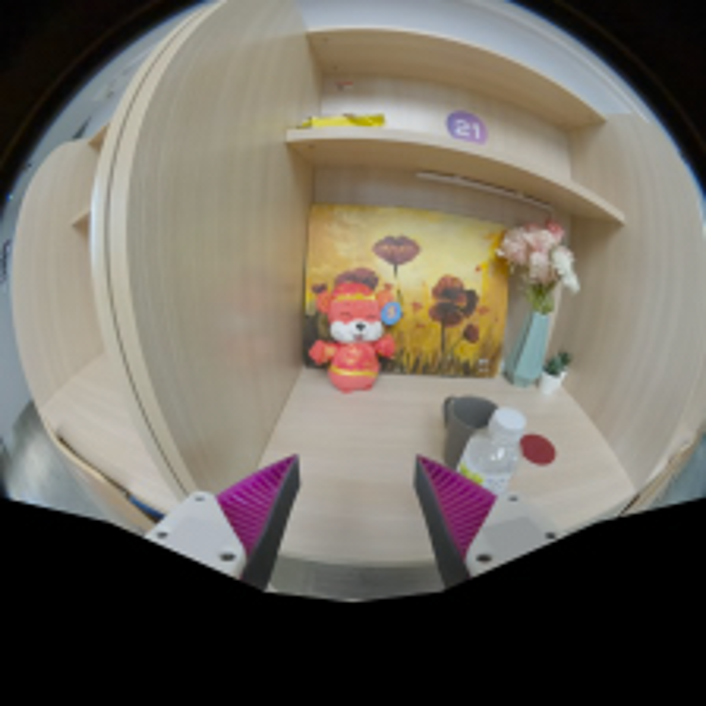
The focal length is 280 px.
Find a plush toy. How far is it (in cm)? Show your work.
Pixel: (357, 313)
Opposite edges: (344, 392), (362, 286)
Span in pixels = √((362 − 344)² + (392 − 286)²) = 108 px
True span ≈ 22.3 cm
Distance = focal length × true span / span in pixels = 280 × 22.3 / 108 = 57.8 cm
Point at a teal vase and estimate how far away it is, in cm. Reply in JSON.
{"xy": [524, 367], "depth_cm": 59.5}
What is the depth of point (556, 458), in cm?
39.3
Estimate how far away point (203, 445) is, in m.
0.24
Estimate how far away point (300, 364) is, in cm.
66.9
